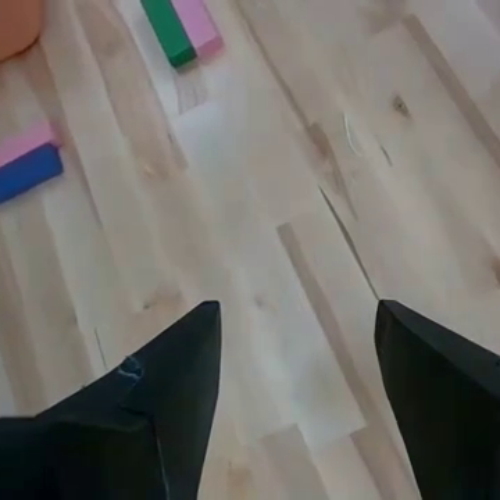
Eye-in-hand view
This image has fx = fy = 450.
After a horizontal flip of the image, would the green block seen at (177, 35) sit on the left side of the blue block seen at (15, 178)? Yes
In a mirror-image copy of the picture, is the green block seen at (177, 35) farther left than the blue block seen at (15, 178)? Yes
